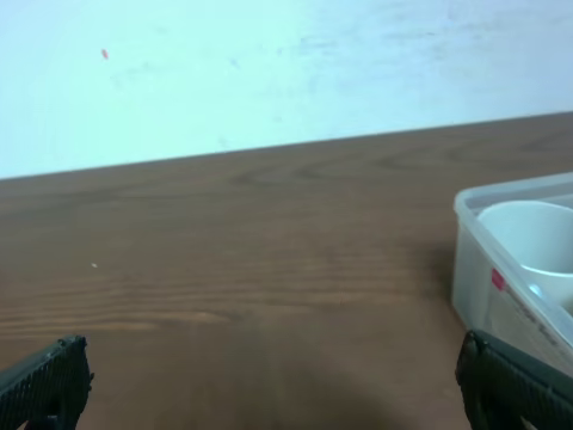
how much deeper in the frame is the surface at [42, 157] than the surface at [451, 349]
29.3 cm.

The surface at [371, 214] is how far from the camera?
43.5 cm.

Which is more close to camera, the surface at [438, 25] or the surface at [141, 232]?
The surface at [141, 232].

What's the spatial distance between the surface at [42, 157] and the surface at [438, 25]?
61.3 cm.

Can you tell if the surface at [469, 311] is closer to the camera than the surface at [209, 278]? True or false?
True.

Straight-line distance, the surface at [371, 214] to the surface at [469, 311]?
17.2 cm.

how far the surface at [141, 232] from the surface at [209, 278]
12.9 cm.

